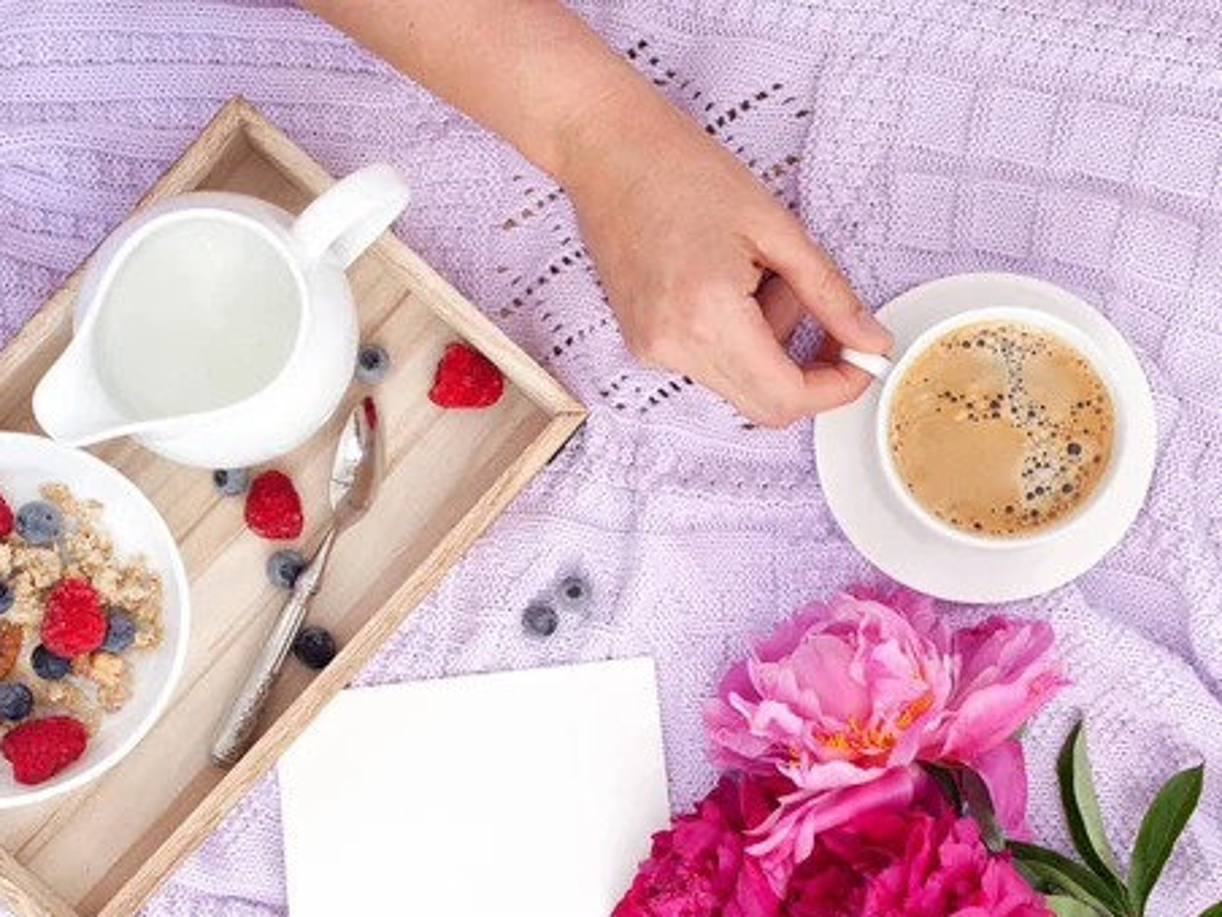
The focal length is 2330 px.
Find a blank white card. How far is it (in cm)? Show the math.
Location: (469, 815)
Opposite edges: (287, 883), (661, 742)
Size in the image = sqrt((661 - 287)**2 + (883 - 742)**2) = 400 px
True size ~ 17.2 cm
Depth = focal length * true size / size in the image = 2330 * 17.2 / 400 = 100.2 cm
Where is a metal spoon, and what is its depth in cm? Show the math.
Location: (290, 618)
Opposite edges: (223, 764), (374, 401)
Size in the image = sqrt((374 - 223)**2 + (764 - 401)**2) = 393 px
True size ~ 16.1 cm
Depth = focal length * true size / size in the image = 2330 * 16.1 / 393 = 95.5 cm
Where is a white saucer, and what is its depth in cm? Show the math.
Location: (925, 545)
Opposite edges: (874, 563), (1115, 328)
Size in the image = sqrt((1115 - 874)**2 + (563 - 328)**2) = 337 px
True size ~ 13.9 cm
Depth = focal length * true size / size in the image = 2330 * 13.9 / 337 = 96.1 cm
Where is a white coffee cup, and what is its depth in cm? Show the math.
Location: (920, 347)
Opposite edges: (844, 353), (1123, 480)
Size in the image = sqrt((1123 - 844)**2 + (480 - 353)**2) = 307 px
True size ~ 12.2 cm
Depth = focal length * true size / size in the image = 2330 * 12.2 / 307 = 92.6 cm
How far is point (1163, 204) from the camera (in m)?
0.999
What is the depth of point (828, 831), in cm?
86.7
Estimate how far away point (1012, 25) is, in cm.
99.3
